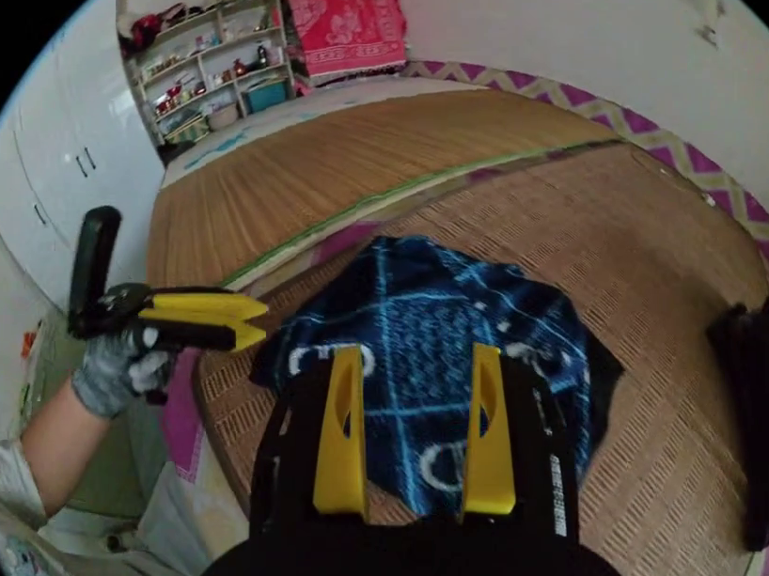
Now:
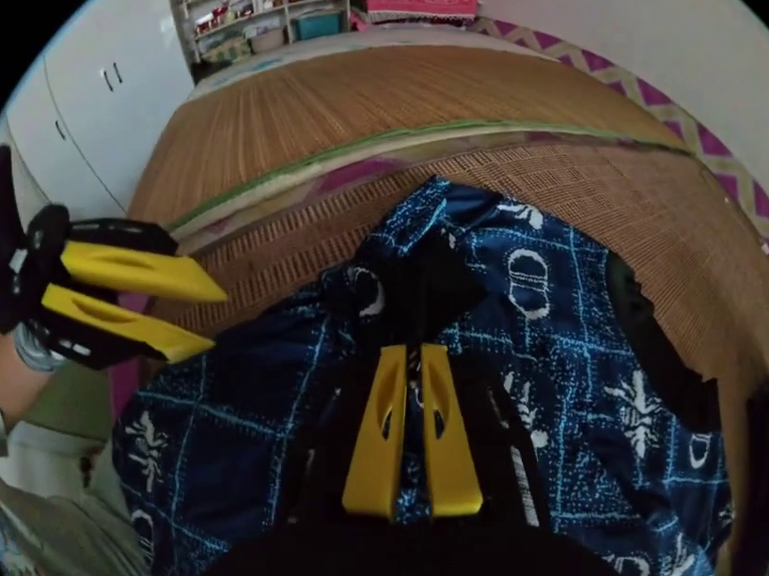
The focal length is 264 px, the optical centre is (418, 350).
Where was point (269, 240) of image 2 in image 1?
[294, 298]
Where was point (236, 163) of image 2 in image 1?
[244, 241]
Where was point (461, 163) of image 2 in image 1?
[422, 215]
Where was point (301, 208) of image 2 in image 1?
[312, 271]
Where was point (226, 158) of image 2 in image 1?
[231, 237]
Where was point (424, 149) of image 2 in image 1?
[392, 209]
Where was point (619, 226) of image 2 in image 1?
[553, 232]
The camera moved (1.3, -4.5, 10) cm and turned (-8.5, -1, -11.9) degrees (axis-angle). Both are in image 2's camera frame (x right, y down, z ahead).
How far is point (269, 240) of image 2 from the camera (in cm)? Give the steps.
In image 1: (294, 298)
Lens distortion: too large to triangulate
Depth by eye ~ 26.5 cm
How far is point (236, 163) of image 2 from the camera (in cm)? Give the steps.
In image 1: (244, 241)
Lens distortion: too large to triangulate
Depth by eye ~ 32.6 cm
